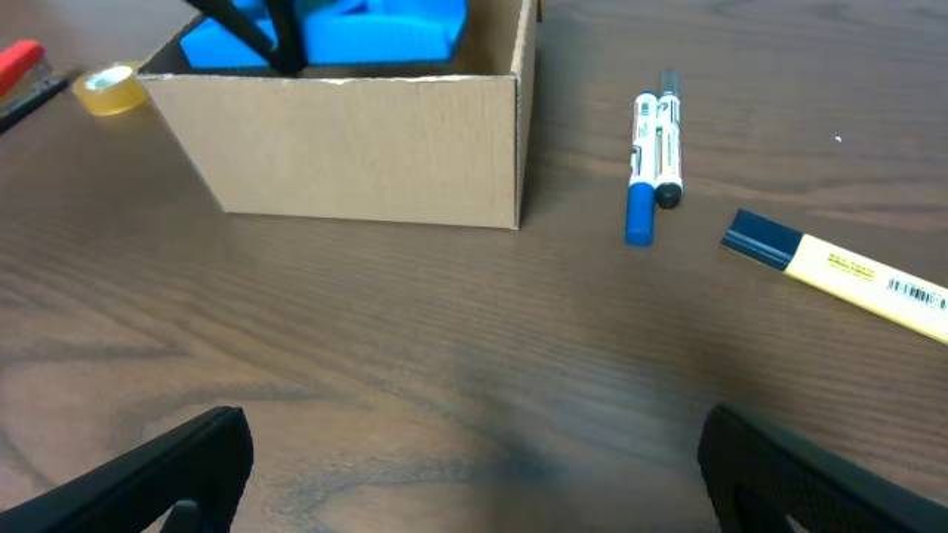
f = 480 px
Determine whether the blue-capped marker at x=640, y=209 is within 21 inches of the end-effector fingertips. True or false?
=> True.
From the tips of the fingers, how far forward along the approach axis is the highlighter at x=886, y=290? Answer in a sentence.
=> The approach depth from the fingertips to the highlighter at x=886, y=290 is about 0.131 metres.
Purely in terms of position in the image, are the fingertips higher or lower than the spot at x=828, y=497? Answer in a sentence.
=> In the image, the fingertips appear higher than the spot at x=828, y=497.
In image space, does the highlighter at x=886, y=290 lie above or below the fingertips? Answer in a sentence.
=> In the photo, the highlighter at x=886, y=290 is above the fingertips.
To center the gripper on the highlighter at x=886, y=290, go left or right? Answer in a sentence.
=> Measured against the claw, the highlighter at x=886, y=290 lies right.
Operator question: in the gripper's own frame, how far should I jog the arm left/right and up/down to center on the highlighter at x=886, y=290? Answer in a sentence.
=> To center the highlighter at x=886, y=290 on the tool axis, the gripper moves 0.198 metres right and 0.034 metres down.
